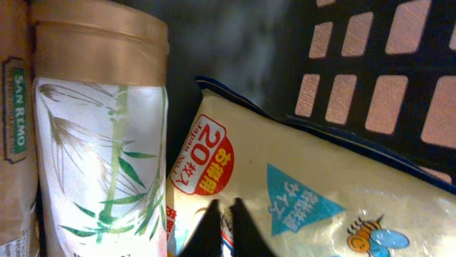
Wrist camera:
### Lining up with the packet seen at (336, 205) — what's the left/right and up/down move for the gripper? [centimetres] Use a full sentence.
The alignment correction needed for the packet seen at (336, 205) in the gripper frame is 4 centimetres to the right and 1 centimetre up.

